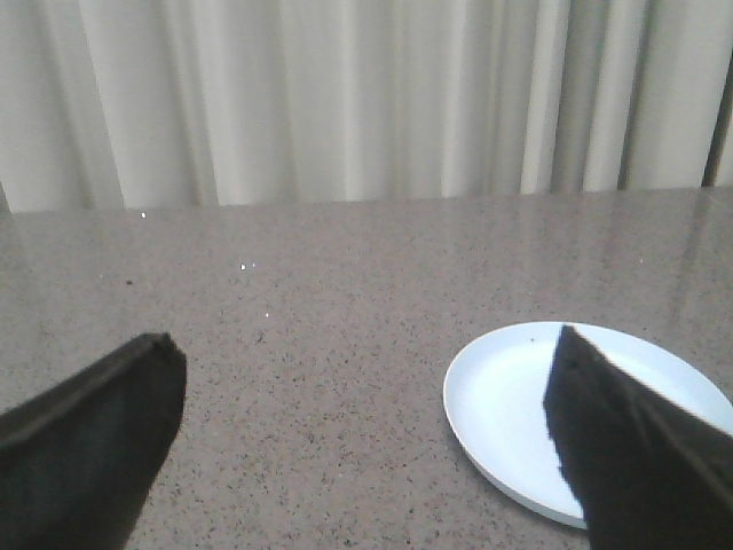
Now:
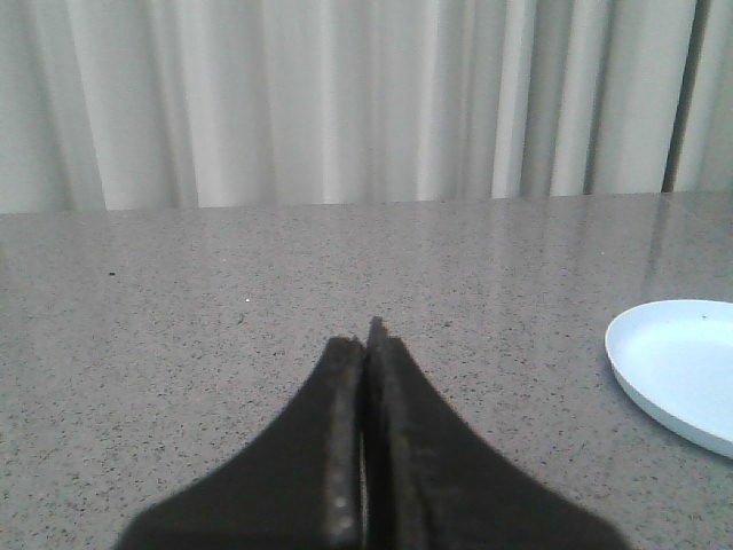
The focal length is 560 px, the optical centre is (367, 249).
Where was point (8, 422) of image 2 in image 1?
hidden
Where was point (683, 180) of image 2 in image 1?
[725, 175]
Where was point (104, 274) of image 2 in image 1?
[122, 283]
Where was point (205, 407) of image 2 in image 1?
[223, 442]
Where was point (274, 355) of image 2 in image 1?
[294, 381]
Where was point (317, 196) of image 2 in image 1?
[339, 193]
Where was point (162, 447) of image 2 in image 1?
[178, 490]
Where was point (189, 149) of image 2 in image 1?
[207, 146]
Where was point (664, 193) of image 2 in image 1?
[705, 187]
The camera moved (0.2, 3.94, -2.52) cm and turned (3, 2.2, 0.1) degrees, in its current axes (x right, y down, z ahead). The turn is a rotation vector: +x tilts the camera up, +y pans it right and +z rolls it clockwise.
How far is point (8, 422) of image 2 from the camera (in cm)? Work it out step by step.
Same point in image 1: hidden, so can't triangulate
Depth by eye: about 38.2 cm
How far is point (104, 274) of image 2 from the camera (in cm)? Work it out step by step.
Same point in image 1: (122, 283)
Lens distortion: small
With the camera's turn undone = (122, 283) rotated by (-3, -2.2, -0.1) degrees = (95, 314)
Shift in y = 314 - 274 = 40 px
Pixels from centre = 314 - 249 = 65 px
Depth = (focal length * move down - pixels from centre * move ahead) / shift = (560 * 3.94 - 65 * (-2.52)) / 40 = (2206.4 - (-163.8)) / 40 = 2370.2 / 40 = 59.3 cm
